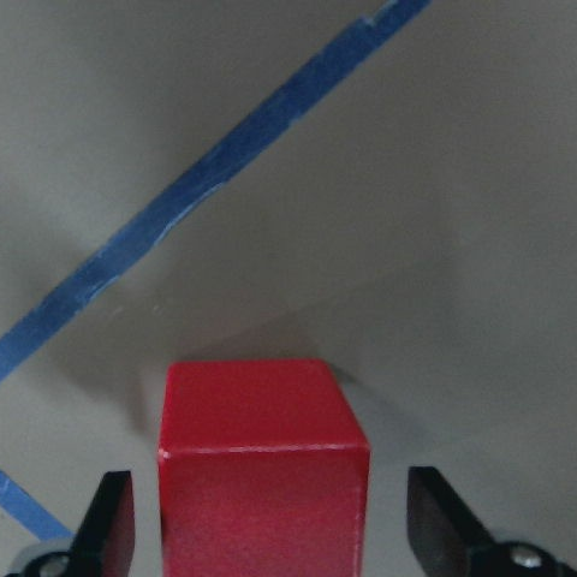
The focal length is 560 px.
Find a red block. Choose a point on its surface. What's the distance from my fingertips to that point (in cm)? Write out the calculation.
Where the fingertips would meet: pixel (267, 490), depth ~ 16.0 cm
Red block: pixel (265, 451), depth ~ 12.8 cm
Ahead = object depth - fingertip depth = 12.8 - 16.0 = -3.2 cm
Right of the fingertips ~ -0.3 cm
Down from the fingertips ~ -2.1 cm
Total distance = sqrt(ahead**2 + right**2 + down**2) = sqrt((-3.2)**2 + (-0.3)**2 + (-2.1)**2) = 3.8 cm
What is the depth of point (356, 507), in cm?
13.2
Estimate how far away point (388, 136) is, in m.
0.158
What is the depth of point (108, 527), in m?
0.120
